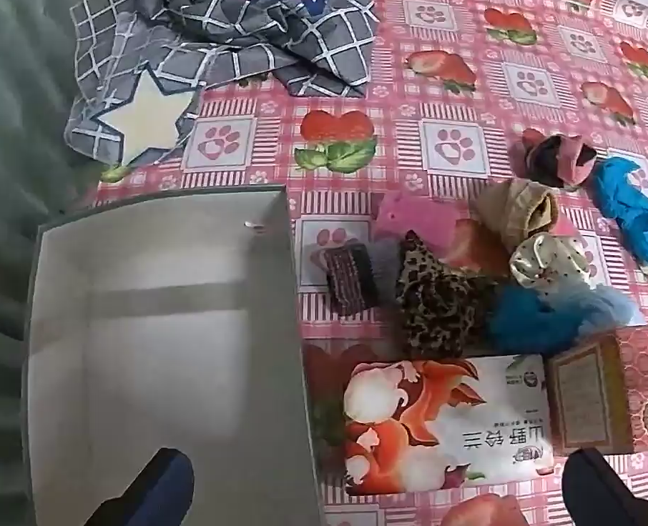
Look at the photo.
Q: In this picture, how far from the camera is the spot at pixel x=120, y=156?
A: Seen from the camera, the spot at pixel x=120, y=156 lies at a depth of 43.8 cm.
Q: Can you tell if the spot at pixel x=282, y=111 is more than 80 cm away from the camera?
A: No.
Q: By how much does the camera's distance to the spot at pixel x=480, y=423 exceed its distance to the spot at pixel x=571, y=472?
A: From the viewpoint, the spot at pixel x=480, y=423 is farther than the spot at pixel x=571, y=472 by approximately 18.4 cm.
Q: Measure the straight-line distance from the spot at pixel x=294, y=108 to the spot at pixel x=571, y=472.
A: The Euclidean distance from the spot at pixel x=294, y=108 to the spot at pixel x=571, y=472 measures 44.9 cm.
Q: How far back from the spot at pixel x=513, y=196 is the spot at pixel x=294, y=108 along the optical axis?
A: The distance from the camera to the spot at pixel x=294, y=108 exceeds that to the spot at pixel x=513, y=196 by 9.7 cm.
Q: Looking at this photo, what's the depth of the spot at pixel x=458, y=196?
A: From where the picture was taken, the spot at pixel x=458, y=196 is about 42.4 cm away.
